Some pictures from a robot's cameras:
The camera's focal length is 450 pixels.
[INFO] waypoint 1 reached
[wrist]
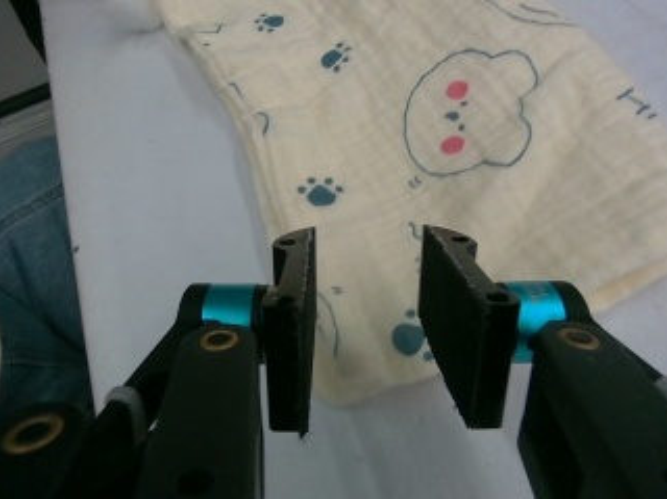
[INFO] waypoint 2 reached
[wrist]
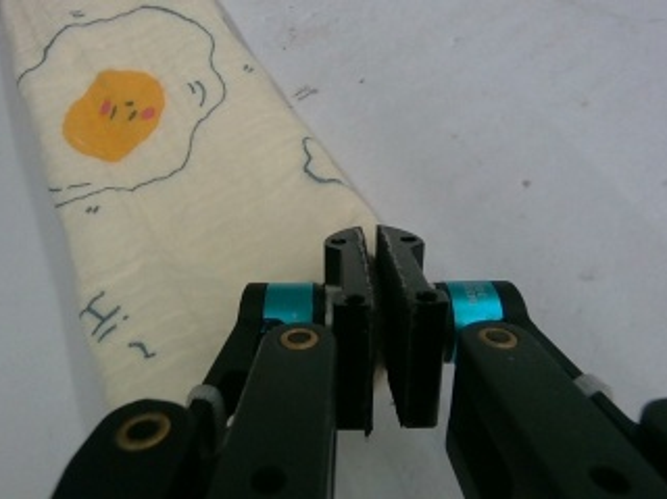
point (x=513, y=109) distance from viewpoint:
14.8 cm.
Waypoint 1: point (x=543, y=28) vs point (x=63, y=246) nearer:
Point (x=543, y=28).
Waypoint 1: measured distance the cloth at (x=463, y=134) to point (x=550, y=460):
13.5 cm.
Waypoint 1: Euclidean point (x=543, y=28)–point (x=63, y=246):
30.5 cm.
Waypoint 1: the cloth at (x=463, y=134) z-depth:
17.5 cm.
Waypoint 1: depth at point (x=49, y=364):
27.7 cm.
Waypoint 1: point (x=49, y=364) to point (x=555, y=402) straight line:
30.4 cm.
